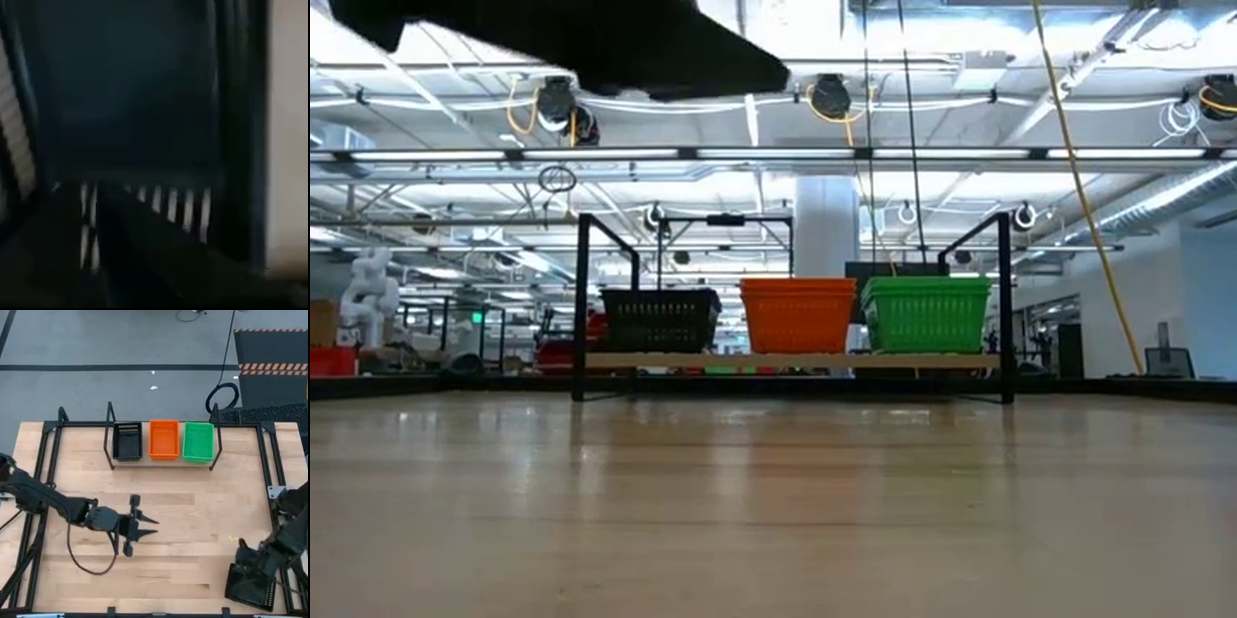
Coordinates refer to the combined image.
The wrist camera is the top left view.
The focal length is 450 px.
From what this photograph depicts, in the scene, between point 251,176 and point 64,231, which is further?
point 251,176

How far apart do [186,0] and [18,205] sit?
134 mm

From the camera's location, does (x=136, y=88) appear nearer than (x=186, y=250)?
No

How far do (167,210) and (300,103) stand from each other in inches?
3.05

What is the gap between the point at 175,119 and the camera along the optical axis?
19.9 centimetres

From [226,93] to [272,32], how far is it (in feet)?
0.09

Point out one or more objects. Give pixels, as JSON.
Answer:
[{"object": "slotted wall", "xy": [85, 200]}]

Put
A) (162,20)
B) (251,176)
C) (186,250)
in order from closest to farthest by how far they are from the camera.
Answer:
1. (186,250)
2. (162,20)
3. (251,176)

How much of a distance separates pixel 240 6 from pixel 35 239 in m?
0.12

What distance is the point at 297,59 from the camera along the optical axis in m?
0.18

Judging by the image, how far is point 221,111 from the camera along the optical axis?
193mm

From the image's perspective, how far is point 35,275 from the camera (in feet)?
0.20

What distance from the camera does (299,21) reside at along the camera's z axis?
6.66 inches

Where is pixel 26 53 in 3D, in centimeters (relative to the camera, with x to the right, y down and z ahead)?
(-5.7, -4.5, 19.4)

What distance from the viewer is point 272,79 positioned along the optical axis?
0.18 m

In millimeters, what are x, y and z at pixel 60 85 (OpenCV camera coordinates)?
(-42, -31, 200)

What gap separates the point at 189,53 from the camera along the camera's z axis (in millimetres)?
182

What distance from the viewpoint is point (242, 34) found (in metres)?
0.17
